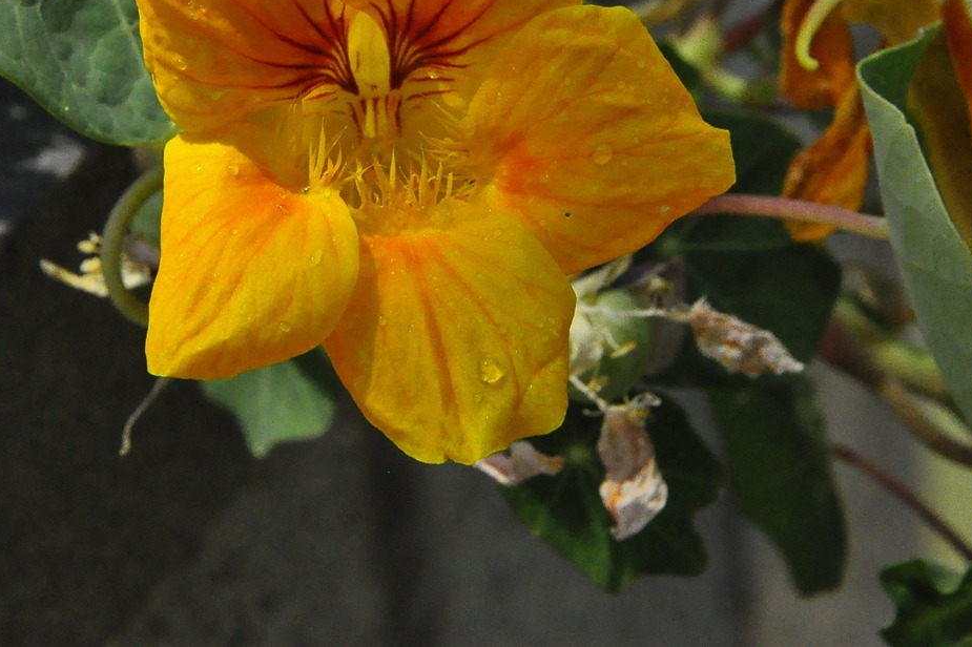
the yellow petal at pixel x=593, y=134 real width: 2 cm
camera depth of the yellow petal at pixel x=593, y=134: 14 cm
